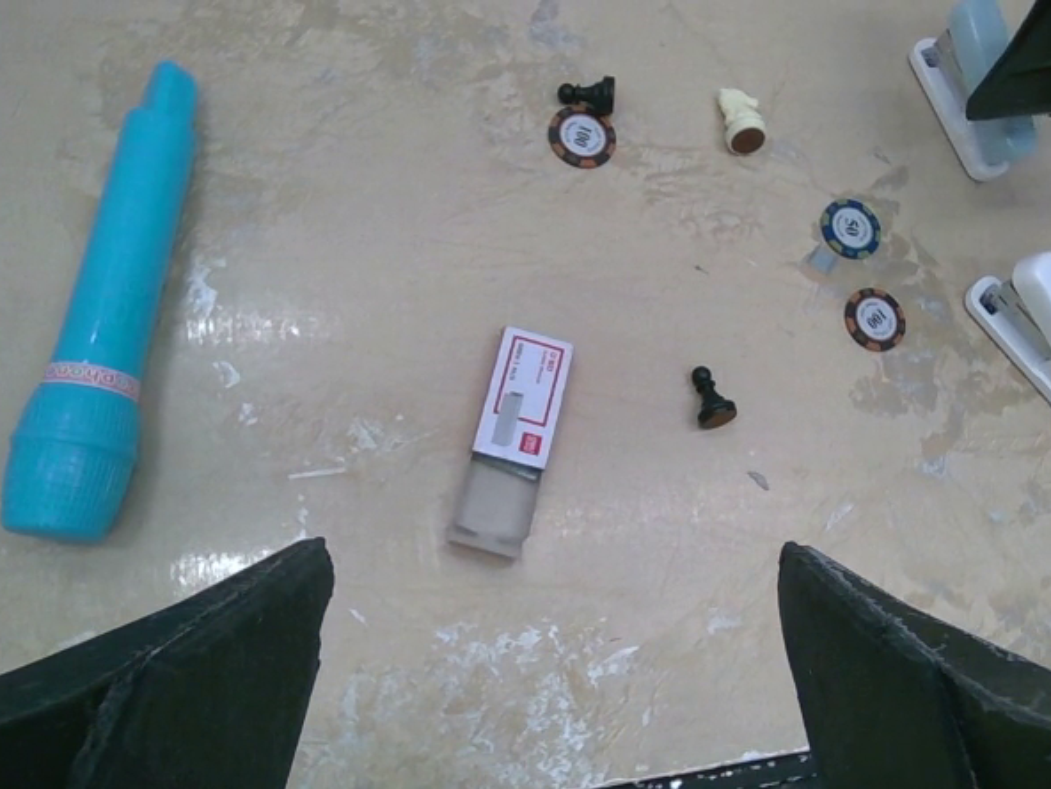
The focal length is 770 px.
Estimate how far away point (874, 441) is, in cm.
43.8
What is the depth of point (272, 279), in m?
0.380
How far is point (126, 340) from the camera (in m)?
0.329
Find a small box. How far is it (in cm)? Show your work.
Pixel: (529, 377)
Edge pixels: (483, 550), (542, 336)
Size in the image = sqrt((542 - 483)^2 + (550 - 336)^2) = 222 px
Actual size: about 11.1 cm
Depth = focal length * actual size / size in the image = 770 * 11.1 / 222 = 38.5 cm
